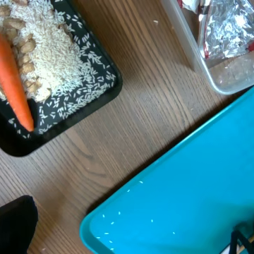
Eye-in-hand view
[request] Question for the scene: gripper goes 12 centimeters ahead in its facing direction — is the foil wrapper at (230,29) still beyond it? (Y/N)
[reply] Y.
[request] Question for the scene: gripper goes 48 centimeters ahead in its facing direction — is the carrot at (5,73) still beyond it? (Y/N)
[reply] N.
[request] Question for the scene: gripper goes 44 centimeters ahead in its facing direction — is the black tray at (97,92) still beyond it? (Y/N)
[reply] N.
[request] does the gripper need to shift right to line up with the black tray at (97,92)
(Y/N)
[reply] N.
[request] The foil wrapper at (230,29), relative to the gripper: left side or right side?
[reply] right
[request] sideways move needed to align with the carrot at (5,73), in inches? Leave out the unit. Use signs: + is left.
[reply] 6.7
